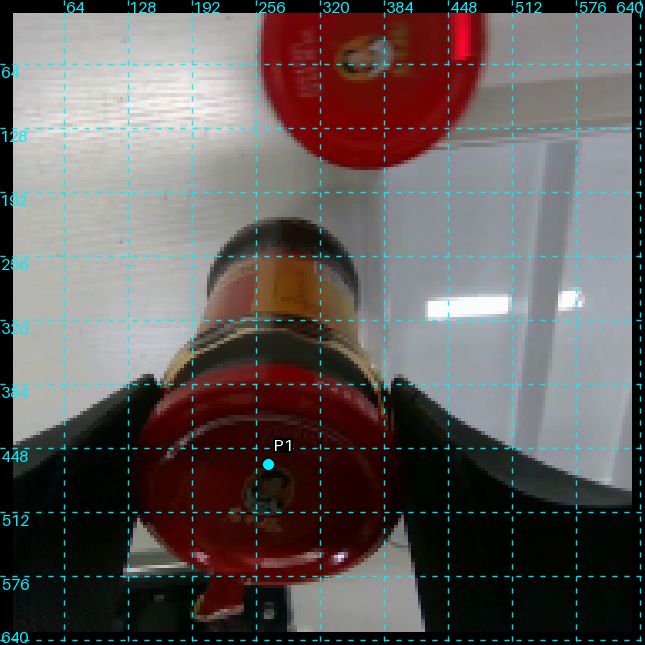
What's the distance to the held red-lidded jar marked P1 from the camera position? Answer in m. 0.11
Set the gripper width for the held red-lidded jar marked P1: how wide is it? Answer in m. 0.06
